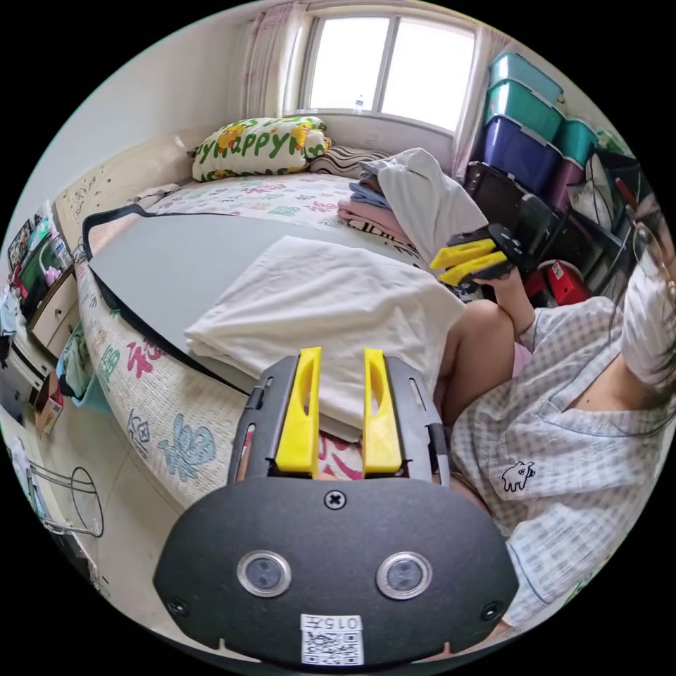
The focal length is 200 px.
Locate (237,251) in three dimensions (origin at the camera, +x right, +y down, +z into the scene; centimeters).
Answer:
(-25.8, -23.0, 42.8)

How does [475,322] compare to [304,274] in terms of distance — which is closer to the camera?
[304,274]

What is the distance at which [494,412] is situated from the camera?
33.8 centimetres

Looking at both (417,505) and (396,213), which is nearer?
(417,505)

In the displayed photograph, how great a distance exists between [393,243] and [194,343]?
1.897 ft

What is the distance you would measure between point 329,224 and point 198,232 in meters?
0.452

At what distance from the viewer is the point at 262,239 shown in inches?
18.26

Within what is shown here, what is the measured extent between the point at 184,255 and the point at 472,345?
80.4 centimetres

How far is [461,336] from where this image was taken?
1.496 feet

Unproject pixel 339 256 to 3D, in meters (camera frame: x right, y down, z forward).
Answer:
(-0.002, -0.154, 0.333)

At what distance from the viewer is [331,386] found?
240 mm

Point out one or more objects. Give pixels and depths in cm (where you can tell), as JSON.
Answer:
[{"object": "bed", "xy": [151, 415]}, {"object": "folded white long sleeve", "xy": [317, 310], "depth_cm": 27.0}, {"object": "grey board", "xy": [177, 264], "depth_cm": 39.5}, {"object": "printed pillow", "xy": [260, 146]}]

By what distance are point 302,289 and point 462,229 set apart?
605mm

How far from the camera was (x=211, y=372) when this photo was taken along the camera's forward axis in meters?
0.253

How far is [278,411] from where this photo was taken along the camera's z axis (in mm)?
77

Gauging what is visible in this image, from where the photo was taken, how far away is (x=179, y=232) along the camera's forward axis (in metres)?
0.517

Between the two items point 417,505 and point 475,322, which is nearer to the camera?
point 417,505

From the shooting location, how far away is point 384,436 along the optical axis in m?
0.068
